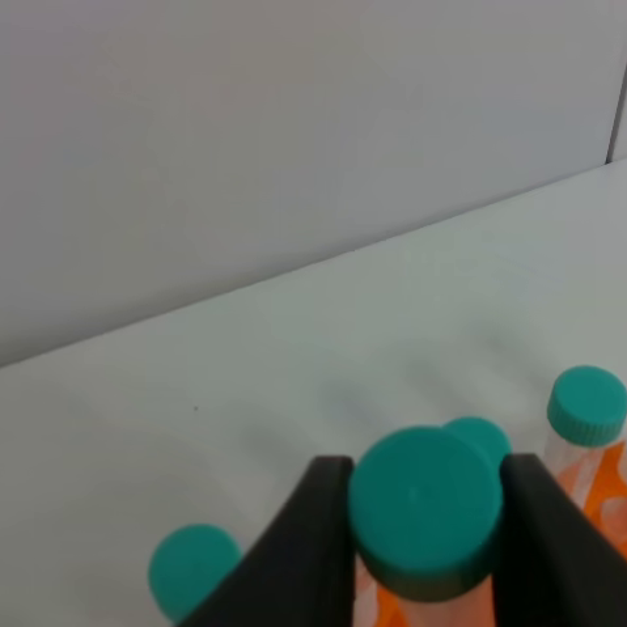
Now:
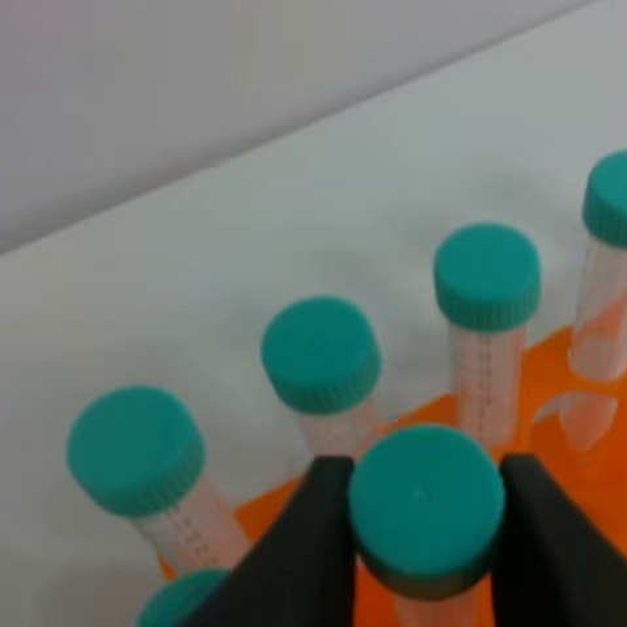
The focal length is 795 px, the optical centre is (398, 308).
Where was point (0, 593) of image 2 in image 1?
out of view
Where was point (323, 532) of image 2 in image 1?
on the gripper
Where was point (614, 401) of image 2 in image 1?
hidden
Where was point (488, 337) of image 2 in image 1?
hidden
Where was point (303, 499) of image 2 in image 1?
on the gripper
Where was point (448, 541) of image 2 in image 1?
moved
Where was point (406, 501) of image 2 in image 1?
moved
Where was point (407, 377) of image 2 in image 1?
hidden
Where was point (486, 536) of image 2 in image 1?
on the gripper
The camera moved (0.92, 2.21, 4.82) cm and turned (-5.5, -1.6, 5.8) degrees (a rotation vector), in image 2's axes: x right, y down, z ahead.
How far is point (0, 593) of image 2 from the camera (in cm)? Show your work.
In image 1: out of view, so can't triangulate
Depth ≈ 24.0 cm
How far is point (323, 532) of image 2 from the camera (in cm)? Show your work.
In image 1: it moves with the camera, so can't triangulate
Depth ≈ 9.4 cm
